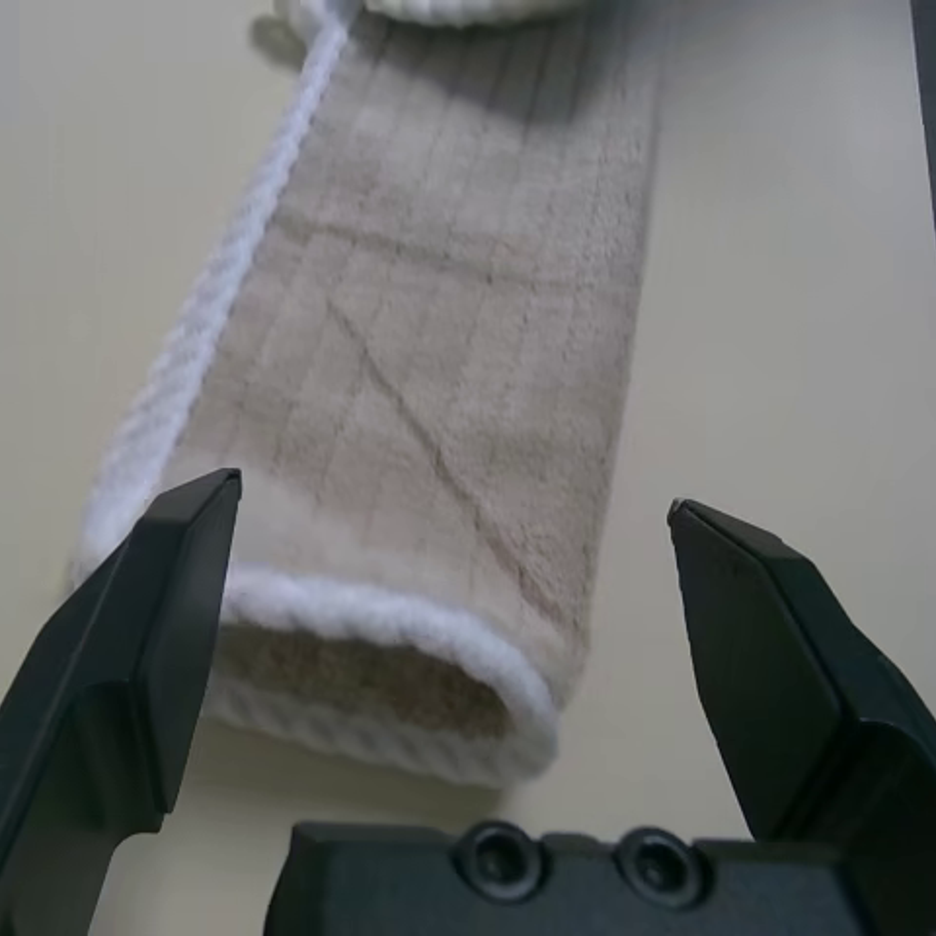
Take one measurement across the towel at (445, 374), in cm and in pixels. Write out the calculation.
Actual span: about 12.2 cm
Edge pixels: (172, 333), (623, 401)
Span in pixels = sqrt((623 - 172)^2 + (401 - 333)^2) = 456 px
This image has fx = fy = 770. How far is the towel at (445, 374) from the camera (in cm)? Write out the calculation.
Depth = focal length * actual span / span in pixels = 770 * 12.2 / 456 = 20.6 cm
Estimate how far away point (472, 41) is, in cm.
25.6
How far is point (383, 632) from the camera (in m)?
0.128
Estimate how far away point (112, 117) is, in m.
0.253
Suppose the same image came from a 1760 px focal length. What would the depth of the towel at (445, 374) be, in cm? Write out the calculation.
Depth = focal length * actual span / span in pixels = 1760 * 12.2 / 456 = 47.1 cm
